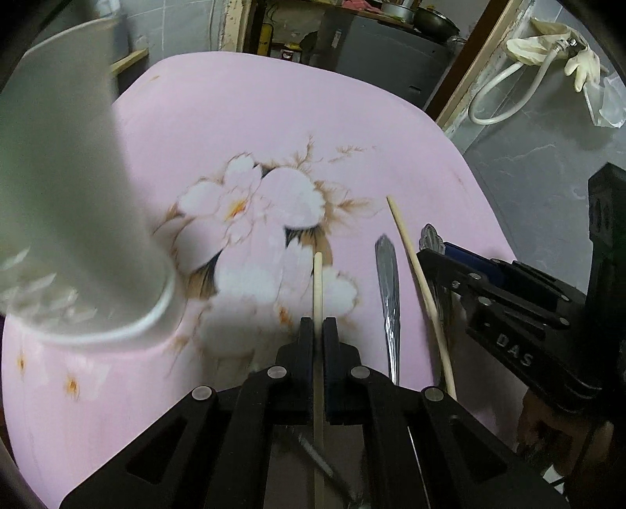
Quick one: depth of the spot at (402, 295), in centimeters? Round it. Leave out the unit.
15

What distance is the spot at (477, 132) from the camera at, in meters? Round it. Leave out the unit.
0.61

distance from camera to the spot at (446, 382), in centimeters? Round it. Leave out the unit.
12

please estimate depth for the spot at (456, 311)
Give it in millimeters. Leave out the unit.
151

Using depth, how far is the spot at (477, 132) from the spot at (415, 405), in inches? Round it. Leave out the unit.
37

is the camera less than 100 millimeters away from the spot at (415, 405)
Yes

